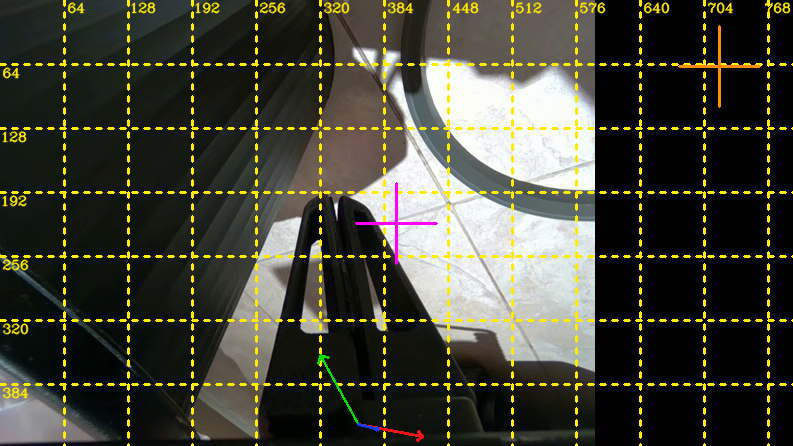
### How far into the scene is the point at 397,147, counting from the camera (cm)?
~33.1 centimetres

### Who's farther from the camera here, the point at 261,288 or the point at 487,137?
the point at 261,288

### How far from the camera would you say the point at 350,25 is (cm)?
~27.7 centimetres

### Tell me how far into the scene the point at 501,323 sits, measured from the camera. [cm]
~42.9 centimetres

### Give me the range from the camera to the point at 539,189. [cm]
~30.9 centimetres

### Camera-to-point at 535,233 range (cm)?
~34.1 centimetres

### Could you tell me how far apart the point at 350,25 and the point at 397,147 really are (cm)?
~10.3 centimetres

